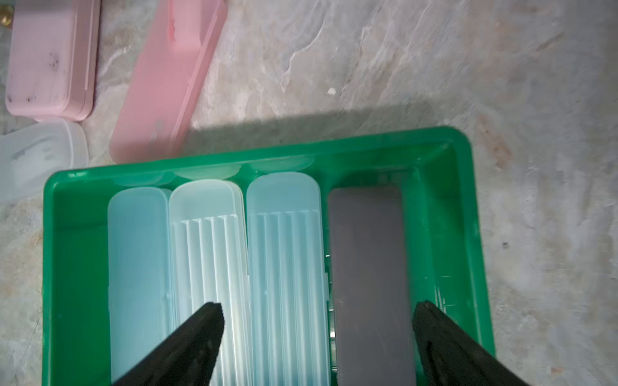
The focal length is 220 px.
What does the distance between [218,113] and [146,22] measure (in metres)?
0.14

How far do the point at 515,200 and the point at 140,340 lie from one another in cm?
40.2

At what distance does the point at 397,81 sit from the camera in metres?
0.23

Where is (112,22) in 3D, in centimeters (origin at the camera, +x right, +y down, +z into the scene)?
(-24.2, -19.3, 26.4)

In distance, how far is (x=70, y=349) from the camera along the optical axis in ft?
0.66

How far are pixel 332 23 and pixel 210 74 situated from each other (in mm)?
146

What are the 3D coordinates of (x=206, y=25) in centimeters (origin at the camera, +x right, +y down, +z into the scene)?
(-12.0, -18.0, 25.1)

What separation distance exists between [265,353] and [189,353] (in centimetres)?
16.7

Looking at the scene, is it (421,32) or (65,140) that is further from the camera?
(65,140)

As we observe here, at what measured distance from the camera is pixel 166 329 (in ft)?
0.74

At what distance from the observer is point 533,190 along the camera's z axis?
0.684ft

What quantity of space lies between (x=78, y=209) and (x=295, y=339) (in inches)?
9.93

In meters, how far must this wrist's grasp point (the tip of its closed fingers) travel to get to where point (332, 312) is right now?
0.14

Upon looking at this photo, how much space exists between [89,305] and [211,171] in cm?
18.5

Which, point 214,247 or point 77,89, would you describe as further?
point 77,89

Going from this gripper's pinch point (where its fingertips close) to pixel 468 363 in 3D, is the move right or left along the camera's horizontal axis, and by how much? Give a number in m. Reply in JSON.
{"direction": "right", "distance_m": 0.047}

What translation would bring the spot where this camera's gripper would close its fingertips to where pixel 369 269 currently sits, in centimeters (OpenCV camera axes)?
(5.5, 1.7, 10.6)

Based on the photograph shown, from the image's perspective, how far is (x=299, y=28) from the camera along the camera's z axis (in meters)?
0.24

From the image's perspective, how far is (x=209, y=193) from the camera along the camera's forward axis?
8.89 inches

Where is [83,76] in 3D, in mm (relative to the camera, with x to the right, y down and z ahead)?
(-276, -131, 263)

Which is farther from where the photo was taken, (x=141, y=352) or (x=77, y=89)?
(x=77, y=89)

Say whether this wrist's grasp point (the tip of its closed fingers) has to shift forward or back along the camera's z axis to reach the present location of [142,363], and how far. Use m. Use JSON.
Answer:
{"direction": "back", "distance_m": 0.031}

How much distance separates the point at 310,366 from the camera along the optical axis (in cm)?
20.9

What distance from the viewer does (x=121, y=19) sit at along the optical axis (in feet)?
0.86

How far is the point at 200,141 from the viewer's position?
9.73 inches
